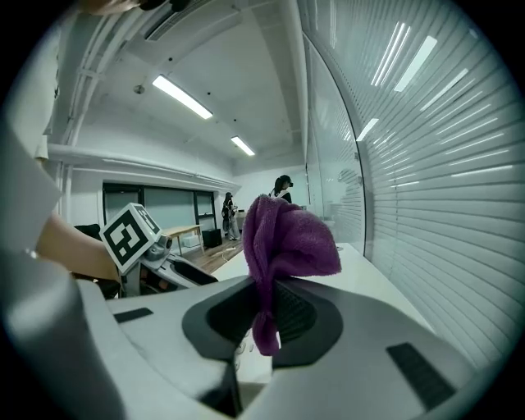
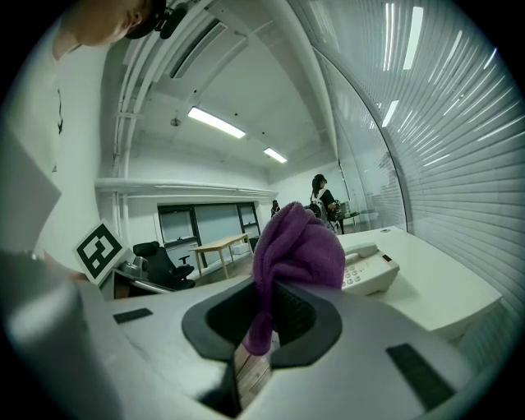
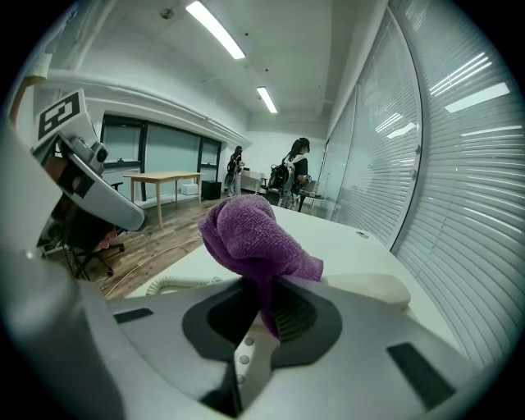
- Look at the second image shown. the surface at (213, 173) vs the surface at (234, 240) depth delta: 0.93 m
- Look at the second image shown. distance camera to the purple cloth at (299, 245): 0.10 m
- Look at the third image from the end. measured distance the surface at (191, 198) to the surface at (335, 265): 4.18 m
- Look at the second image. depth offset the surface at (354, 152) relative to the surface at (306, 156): -3.32 m
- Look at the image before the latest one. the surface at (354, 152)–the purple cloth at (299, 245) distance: 1.78 m
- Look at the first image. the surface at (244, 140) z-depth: 3.86 m
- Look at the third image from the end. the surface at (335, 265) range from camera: 0.09 m
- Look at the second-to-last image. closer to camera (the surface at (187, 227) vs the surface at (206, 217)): the surface at (187, 227)
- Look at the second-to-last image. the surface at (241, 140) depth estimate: 3.32 m
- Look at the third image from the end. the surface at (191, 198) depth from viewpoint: 3.53 m
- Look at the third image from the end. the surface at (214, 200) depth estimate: 4.46 m
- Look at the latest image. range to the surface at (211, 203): 3.00 m
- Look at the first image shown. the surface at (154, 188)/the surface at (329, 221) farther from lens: the surface at (154, 188)
